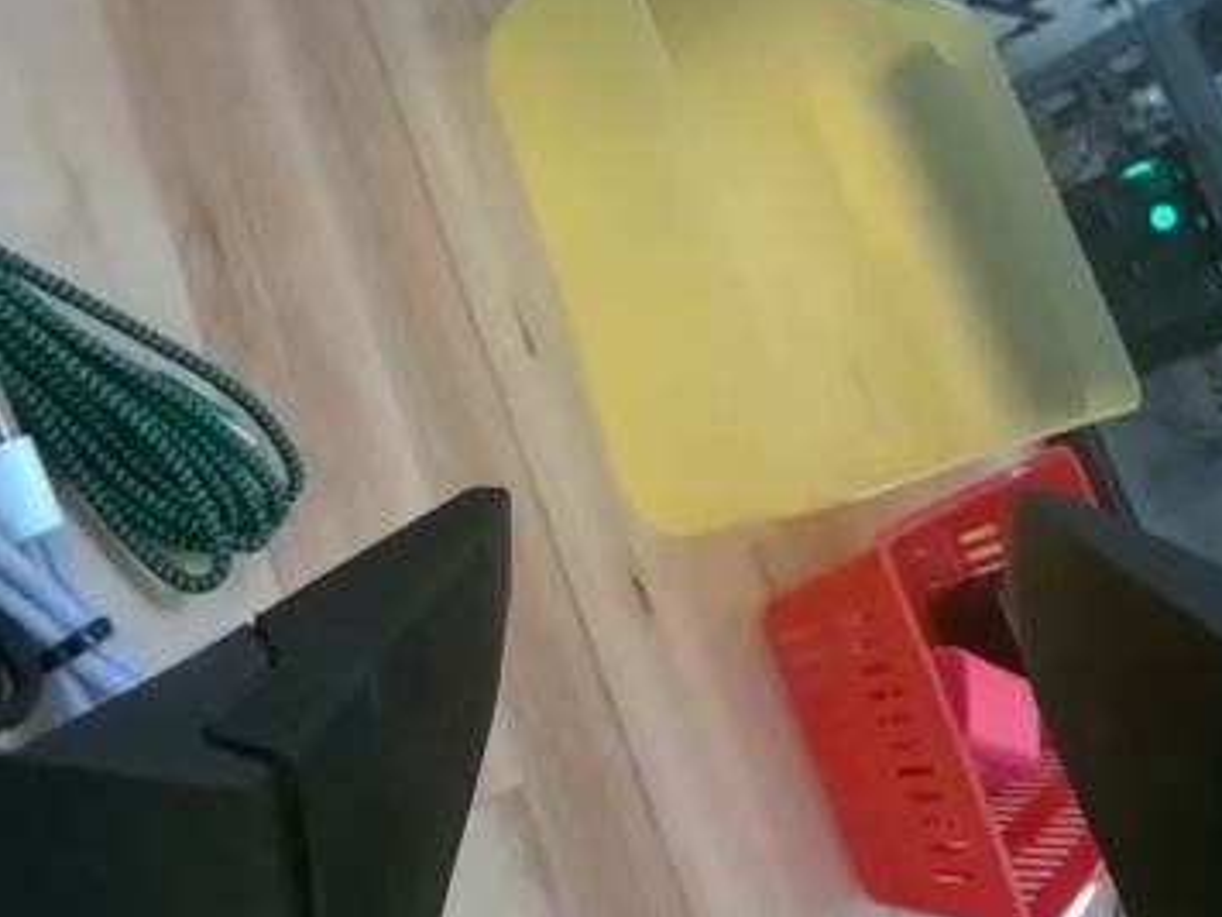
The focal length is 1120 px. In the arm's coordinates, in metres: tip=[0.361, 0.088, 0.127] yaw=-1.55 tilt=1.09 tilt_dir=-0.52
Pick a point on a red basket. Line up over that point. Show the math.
Red basket: pixel (973, 856)
Going straight down, the gripper lands at: (141, 716)
Error right in the picture ≈ 0.200 m
Error up in the picture ≈ -0.015 m
Picture right, in the arm's axes = (cos(yaw), sin(yaw)) = (cos(-1.55), sin(-1.55)) = (0.021, -1.000)
Picture up, in the arm's axes = (-sin(yaw), cos(yaw)) = (1.000, 0.021)
Move = error right × picture right + error up × picture up = 0.200 × (0.021, -1.000) + (-0.015) × (1.000, 0.021) = (-0.011, -0.200) m
New position = tip + move = (0.361, 0.088) + (-0.011, -0.200) = (0.350, -0.112) m
Distance to move = √((-0.011)² + (-0.200)²) = 0.200 m
Already lined up (within 0.02 m)? 0.200 ≥ 0.02, so no
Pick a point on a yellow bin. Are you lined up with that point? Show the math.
Yellow bin: pixel (842, 327)
Going straight down, the gripper lands at: (141, 716)
Error right in the picture ≈ 0.236 m
Error up in the picture ≈ 0.178 m
Picture right, in the arm's axes = (cos(yaw), sin(yaw)) = (cos(-1.55), sin(-1.55)) = (0.021, -1.000)
Picture up, in the arm's axes = (-sin(yaw), cos(yaw)) = (1.000, 0.021)
Move = error right × picture right + error up × picture up = 0.236 × (0.021, -1.000) + 0.178 × (1.000, 0.021) = (0.183, -0.232) m
New position = tip + move = (0.361, 0.088) + (0.183, -0.232) = (0.544, -0.144) m
Distance to move = √(0.183² + (-0.232)²) = 0.295 m
Lined up (within 0.02 m)? 0.295 ≥ 0.02, so no
